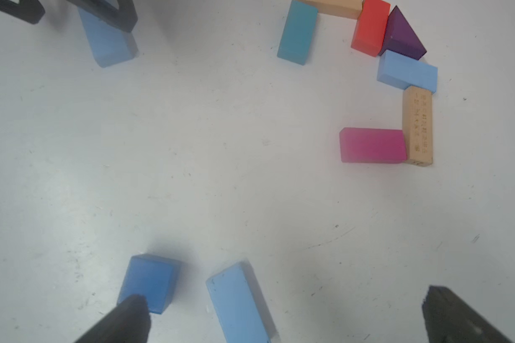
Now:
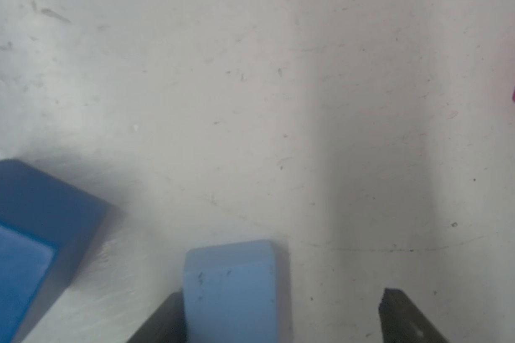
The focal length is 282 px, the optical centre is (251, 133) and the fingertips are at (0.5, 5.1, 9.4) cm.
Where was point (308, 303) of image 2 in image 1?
[276, 285]
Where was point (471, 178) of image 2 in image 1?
[336, 201]
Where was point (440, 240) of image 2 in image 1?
[332, 236]
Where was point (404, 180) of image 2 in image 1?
[303, 213]
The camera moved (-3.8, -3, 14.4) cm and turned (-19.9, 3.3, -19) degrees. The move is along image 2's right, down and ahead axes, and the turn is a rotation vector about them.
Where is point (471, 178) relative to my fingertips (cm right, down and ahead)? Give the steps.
Match in image 1: (336, 201)
Lens distortion: small
Corrected for the turn = (336, 201) rotated by (19.9, -3.3, 19) degrees = (306, 123)
Shift in x = 306 − 471 = -165 px
Pixels from centre = 306 − 251 = 55 px
Depth = (focal length × move right − pixels from centre × move ahead) / shift = (282 × (-3.8) − 55 × 14.4) / (-165) = (-1071.6 − 792) / (-165) = -1863.6 / (-165) = 11.3 cm
Right of the camera = (x − centre x) × depth / focal length = (471 − 251) × 11.3 / 282 = 8.8 cm
Down from the camera = (y − centre y) × depth / focal length = (178 − 133) × 11.3 / 282 = 1.8 cm
Offset = (right, down, depth) − fingertips = (8.8, 1.8, 11.3) − (0.5, 5.1, 9.4) = (8.3, -3.3, 1.9) cm
Would closing now pinch that exact spot? no
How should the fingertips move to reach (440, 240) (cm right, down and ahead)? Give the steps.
Match in image 1: (332, 236)
Lens distortion: small
Corrected for the turn = (332, 236) rotated by (19.9, -3.3, 19) degrees = (290, 151)
Shift in x = 290 − 440 = -150 px
Pixels from centre = 290 − 251 = 39 px
Depth = (focal length × move right − pixels from centre × move ahead) / shift = (282 × (-3.8) − 39 × 14.4) / (-150) = (-1071.6 − 561.6) / (-150) = -1633.2 / (-150) = 10.9 cm
Right of the camera ≈ 7.3 cm
Down from the camera ≈ 3.9 cm
Offset = (right, down, depth) − fingertips = (7.3, 3.9, 10.9) − (0.5, 5.1, 9.4) = (6.8, -1.2, 1.5) cm
Would closing now pinch that exact spot? no
